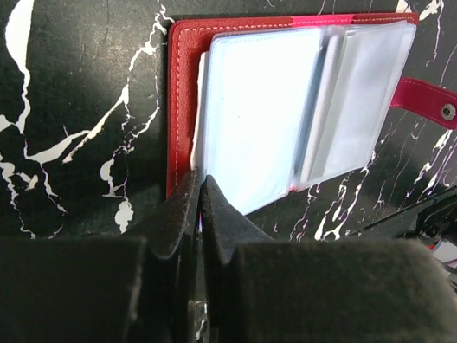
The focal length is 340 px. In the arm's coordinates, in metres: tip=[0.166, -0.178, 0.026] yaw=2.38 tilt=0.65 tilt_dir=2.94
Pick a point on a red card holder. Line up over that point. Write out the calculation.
Red card holder: at (444, 106)
Where the gripper would land: (186, 166)
Gap right in the picture ≈ 0.156 m
Gap up in the picture ≈ 0.005 m
Picture right, in the arm's axes = (cos(yaw), sin(yaw)) = (cos(2.38), sin(2.38)) = (-0.724, 0.690)
Picture up, in the arm's axes = (-sin(yaw), cos(yaw)) = (-0.690, -0.724)
Move = gap right × picture right + gap up × picture up = 0.156 × (-0.724, 0.690) + 0.005 × (-0.690, -0.724) = (-0.116, 0.104) m
Target = tip + move = (0.166, -0.178) + (-0.116, 0.104) = (0.050, -0.074) m
Length of the move = √((-0.116)² + 0.104²) = 0.156 m
Lined up to begin with (within 0.02 m)? 0.156 ≥ 0.02, so no
